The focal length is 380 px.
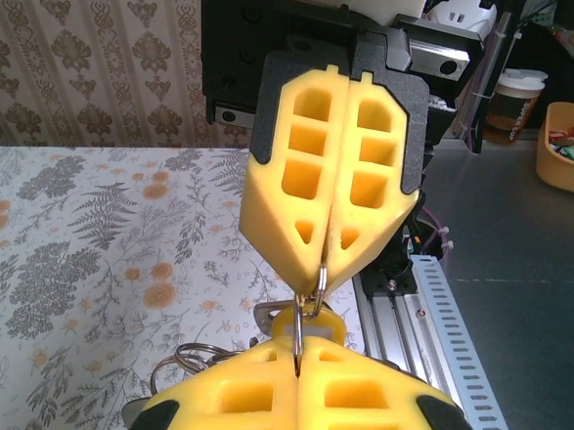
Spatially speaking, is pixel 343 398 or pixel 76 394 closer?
pixel 343 398

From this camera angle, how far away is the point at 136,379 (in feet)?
1.349

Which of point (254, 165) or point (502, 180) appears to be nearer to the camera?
point (254, 165)

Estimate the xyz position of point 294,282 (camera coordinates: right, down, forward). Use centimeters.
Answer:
(0.2, 1.9, 10.8)

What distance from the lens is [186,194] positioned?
2.100 feet

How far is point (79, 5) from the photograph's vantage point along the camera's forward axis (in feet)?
2.059

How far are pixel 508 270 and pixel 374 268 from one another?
0.202 meters

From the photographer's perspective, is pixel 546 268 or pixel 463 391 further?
pixel 546 268

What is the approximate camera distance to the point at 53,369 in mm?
417

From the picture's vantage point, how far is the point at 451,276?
0.532 m

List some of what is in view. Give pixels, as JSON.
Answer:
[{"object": "thin ring", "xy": [321, 287]}]

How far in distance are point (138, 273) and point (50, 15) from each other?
1.554 ft

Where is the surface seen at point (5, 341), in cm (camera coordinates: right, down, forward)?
(-32.7, 14.7, 43.9)

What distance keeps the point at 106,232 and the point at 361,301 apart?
1.270ft

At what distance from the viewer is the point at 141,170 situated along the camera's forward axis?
68.7cm

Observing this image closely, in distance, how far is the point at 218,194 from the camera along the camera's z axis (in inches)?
25.30

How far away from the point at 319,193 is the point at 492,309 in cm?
48.6

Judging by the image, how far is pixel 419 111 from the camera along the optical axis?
115 mm
